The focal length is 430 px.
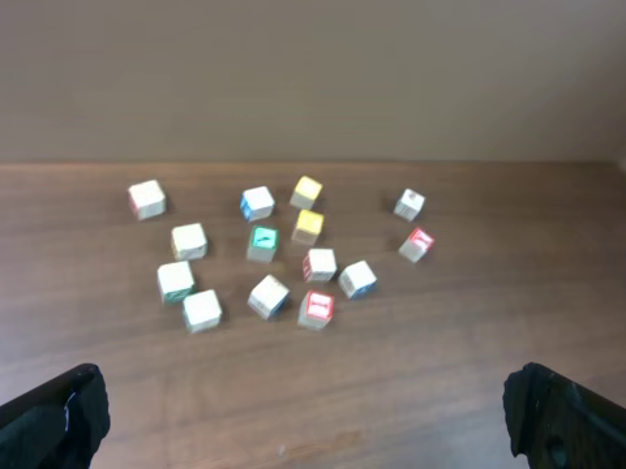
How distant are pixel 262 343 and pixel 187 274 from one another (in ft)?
0.364

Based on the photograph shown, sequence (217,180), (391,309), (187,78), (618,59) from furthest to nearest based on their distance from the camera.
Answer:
(618,59) → (217,180) → (391,309) → (187,78)

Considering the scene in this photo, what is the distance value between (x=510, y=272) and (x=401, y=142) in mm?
257

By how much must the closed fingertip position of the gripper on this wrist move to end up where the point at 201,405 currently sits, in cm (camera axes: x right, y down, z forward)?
(-10.8, 13.3, 31.6)

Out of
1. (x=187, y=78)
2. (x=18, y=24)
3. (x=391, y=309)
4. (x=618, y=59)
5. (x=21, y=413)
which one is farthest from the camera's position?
(x=618, y=59)

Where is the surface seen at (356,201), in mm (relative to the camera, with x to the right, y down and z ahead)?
(64, -49, 619)

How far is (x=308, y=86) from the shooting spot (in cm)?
52.2

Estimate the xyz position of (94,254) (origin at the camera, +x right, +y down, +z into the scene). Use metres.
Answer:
(-0.241, 0.022, 0.466)

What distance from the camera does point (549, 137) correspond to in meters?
0.755

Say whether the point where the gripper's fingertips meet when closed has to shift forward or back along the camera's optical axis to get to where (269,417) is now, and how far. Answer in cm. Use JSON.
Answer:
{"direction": "forward", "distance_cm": 32.7}

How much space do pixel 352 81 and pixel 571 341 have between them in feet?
1.528

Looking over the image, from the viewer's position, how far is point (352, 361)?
480mm

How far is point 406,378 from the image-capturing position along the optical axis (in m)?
0.486

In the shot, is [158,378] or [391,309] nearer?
[158,378]

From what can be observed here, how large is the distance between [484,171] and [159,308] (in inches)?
23.00

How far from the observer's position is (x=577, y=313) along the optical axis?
618mm

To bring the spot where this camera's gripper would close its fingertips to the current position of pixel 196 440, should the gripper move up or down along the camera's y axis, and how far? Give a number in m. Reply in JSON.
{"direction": "down", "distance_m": 0.159}

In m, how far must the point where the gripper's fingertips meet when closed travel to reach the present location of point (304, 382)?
0.378

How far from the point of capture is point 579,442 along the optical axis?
0.074m

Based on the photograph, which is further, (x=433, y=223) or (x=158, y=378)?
(x=433, y=223)

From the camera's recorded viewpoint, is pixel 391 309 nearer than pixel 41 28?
No

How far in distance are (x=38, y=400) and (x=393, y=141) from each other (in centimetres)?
62.9

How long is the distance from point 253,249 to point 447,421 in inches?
11.59

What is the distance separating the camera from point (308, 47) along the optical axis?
18.71 inches

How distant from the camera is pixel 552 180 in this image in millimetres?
792

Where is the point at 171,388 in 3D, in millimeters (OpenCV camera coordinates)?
(-138, 151, 412)

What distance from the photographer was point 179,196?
21.24 inches
